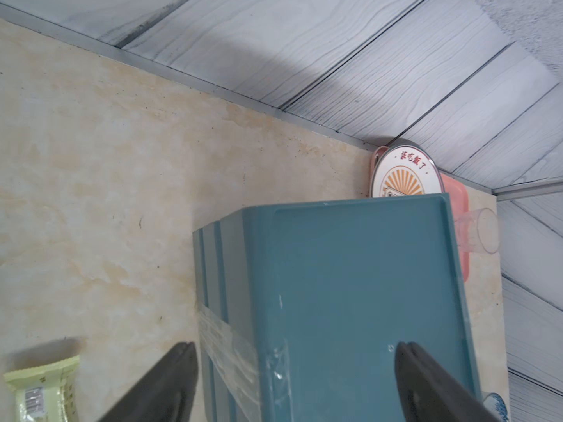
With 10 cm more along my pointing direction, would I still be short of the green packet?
no
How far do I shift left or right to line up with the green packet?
left: 22.8 cm
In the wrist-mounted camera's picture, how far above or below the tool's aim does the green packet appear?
down: 16.6 cm
